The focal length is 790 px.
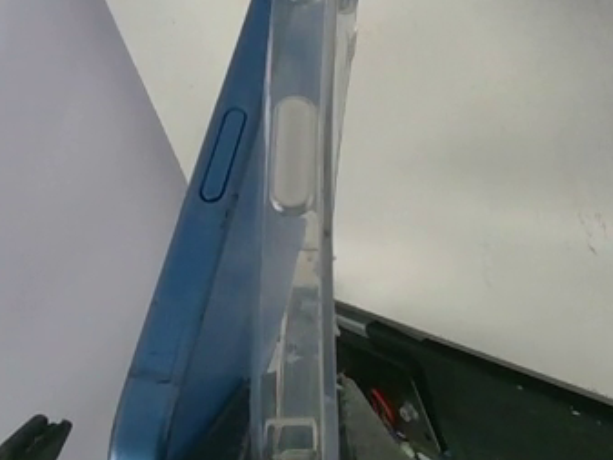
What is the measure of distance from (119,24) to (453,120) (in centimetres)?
50.1

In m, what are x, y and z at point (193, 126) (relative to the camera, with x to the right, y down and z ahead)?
(-0.097, -0.088, 0.686)

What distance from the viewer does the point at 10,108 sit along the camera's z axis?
752mm

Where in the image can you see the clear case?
(304,175)

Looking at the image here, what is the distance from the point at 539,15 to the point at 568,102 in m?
0.03

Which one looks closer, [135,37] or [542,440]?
[542,440]

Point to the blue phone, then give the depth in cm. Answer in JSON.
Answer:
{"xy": [204, 266], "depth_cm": 12.6}

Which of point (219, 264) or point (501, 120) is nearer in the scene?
point (219, 264)

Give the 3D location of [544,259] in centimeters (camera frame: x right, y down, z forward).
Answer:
(9.8, 1.2, 32.1)

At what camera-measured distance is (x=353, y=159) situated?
439mm

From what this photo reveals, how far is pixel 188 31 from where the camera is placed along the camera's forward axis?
58.7 centimetres

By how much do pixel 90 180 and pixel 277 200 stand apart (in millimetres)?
703

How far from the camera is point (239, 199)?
0.13 m

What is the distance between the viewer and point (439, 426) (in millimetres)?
495

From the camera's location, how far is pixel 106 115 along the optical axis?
78.5 centimetres

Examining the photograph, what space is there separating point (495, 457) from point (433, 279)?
11.6 cm

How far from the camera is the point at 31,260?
30.04 inches

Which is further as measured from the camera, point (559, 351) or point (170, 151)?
point (170, 151)

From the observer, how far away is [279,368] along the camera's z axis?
0.11 metres
